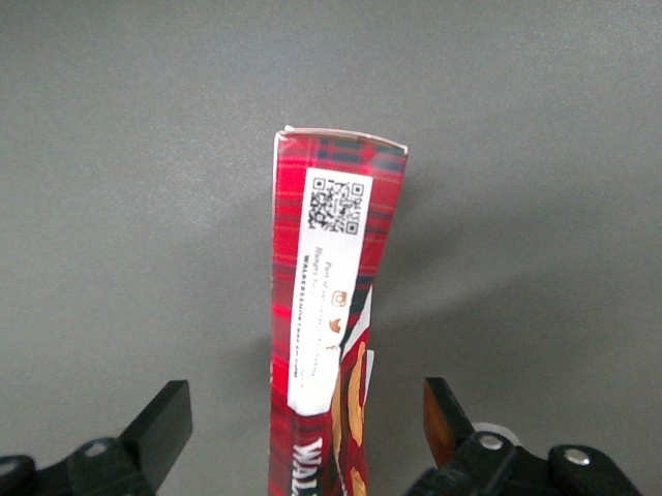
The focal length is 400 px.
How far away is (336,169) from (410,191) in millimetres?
114

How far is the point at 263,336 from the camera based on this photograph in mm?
229

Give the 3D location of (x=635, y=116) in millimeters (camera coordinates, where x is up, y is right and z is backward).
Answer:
(72, 157, -208)

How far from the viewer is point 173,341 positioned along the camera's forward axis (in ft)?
0.755

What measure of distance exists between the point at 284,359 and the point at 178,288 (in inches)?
5.04

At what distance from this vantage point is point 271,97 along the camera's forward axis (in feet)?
0.687

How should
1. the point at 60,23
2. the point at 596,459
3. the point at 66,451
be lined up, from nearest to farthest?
the point at 596,459, the point at 60,23, the point at 66,451

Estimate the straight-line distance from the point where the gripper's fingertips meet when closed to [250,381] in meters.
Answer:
0.082

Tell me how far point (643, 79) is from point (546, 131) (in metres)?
0.054

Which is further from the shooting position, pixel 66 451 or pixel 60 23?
pixel 66 451

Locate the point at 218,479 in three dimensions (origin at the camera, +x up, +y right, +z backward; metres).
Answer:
(-0.138, -0.070, -0.243)

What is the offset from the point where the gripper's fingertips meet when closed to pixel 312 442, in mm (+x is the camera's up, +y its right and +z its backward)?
(-7, 6, 39)

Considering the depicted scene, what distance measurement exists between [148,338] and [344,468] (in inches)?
5.44

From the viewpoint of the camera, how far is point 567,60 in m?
0.205

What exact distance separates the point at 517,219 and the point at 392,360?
0.342 feet

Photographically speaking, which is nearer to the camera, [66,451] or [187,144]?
[187,144]

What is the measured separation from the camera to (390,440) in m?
0.238

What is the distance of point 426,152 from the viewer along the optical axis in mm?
212

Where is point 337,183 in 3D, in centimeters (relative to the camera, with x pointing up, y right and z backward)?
(1.9, 0.1, -11.0)

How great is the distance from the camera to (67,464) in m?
0.099

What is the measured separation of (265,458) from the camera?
0.241 meters

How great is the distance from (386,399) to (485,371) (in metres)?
0.059

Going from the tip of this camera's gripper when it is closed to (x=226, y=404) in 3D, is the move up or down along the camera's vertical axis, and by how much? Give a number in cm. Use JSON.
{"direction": "down", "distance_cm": 3.7}

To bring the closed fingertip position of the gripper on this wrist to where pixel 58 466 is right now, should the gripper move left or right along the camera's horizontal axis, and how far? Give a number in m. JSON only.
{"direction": "left", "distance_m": 0.060}

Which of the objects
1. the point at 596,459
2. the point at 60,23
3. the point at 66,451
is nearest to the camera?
the point at 596,459

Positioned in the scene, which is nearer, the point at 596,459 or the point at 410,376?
the point at 596,459

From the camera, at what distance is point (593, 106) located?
20.8cm
